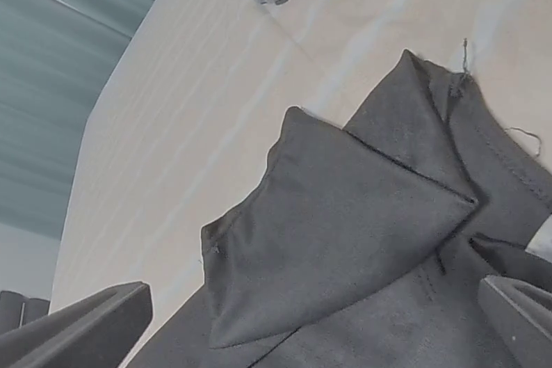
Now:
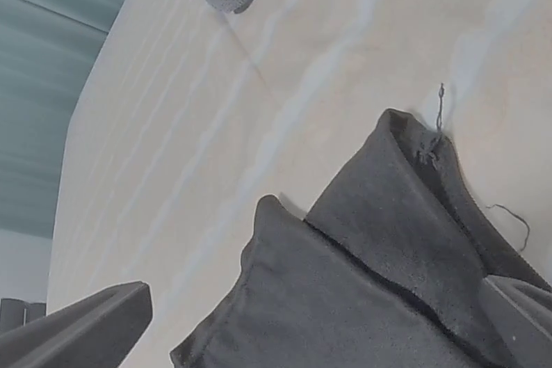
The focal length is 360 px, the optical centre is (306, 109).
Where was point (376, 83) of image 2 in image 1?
[411, 47]
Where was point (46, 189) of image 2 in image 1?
[55, 186]
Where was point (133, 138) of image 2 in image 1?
[164, 121]
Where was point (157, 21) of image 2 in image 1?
[191, 18]
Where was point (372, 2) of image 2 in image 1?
out of view
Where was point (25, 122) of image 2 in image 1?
[41, 117]
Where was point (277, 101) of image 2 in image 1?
[319, 70]
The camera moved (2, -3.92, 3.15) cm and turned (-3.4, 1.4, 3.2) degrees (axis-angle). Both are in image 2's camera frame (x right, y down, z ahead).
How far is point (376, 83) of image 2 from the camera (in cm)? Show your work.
Same point in image 1: (411, 47)
Lens distortion: small
Corrected for the turn = (411, 47) rotated by (3.4, -1.4, -3.2) degrees = (399, 20)
Shift in y = 20 - 83 = -63 px
Pixels from centre = 20 - 109 = -89 px
Depth = (focal length * move down - pixels from centre * move ahead) / shift = (360 * (-3.92) - (-89) * 3.15) / (-63) = (-1411.2 - (-280.35)) / (-63) = -1130.85 / (-63) = 17.9 cm
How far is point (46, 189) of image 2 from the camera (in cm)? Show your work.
Same point in image 1: (55, 186)
Lens distortion: too large to triangulate
Depth ~ 185.1 cm
